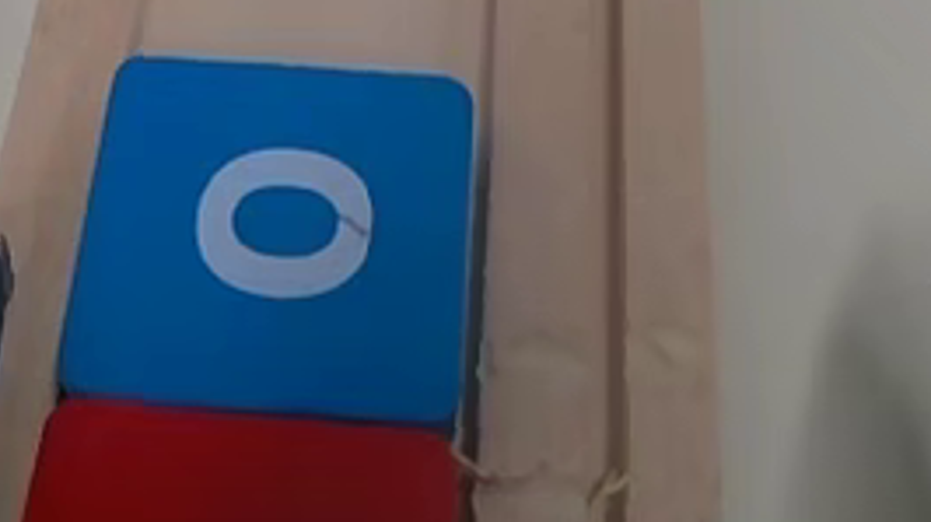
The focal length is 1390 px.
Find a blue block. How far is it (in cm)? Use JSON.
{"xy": [278, 208], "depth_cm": 9.9}
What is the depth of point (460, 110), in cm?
10.2
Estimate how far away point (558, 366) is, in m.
0.099
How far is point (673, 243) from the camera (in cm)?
10.4
